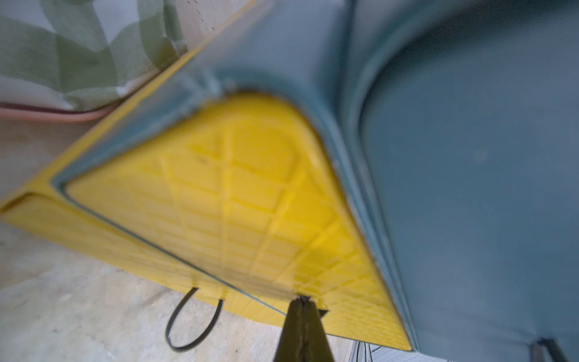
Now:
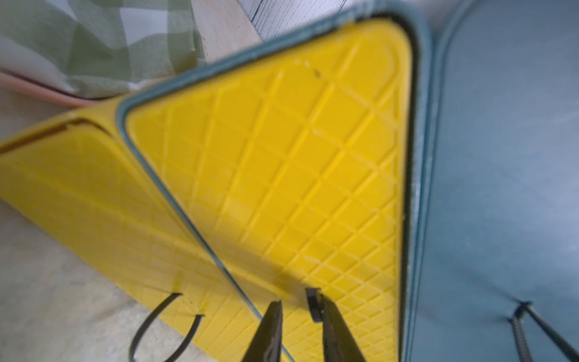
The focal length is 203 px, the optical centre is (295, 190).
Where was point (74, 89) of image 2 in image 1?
[73, 105]
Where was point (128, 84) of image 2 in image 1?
[116, 89]
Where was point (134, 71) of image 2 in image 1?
[119, 73]
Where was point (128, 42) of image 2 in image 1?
[108, 41]
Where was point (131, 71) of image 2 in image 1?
[117, 74]
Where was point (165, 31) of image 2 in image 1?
[136, 18]
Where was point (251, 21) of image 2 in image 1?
out of view
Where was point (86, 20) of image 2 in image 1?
[64, 29]
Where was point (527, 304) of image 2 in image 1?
moved
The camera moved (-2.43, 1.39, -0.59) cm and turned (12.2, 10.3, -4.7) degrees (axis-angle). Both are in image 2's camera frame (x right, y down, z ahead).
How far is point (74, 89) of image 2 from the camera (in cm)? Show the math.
In image 1: (73, 105)
Lens distortion: small
Without the rotation = (73, 105) rotated by (-12.2, -10.3, 4.7) degrees = (7, 116)
Parallax in x = 7 - 74 = -67 px
Pixels from centre = 7 - 295 = -288 px
Depth = (focal length * move right - pixels from centre * move ahead) / parallax = (203 * (-2.43) - (-288) * (-0.59)) / (-67) = (-493.29 - 169.92) / (-67) = -663.21 / (-67) = 9.9 cm
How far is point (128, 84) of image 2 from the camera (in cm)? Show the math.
In image 1: (116, 89)
Lens distortion: small, but non-square pixels can throw off triangulation
Depth ≈ 10.7 cm
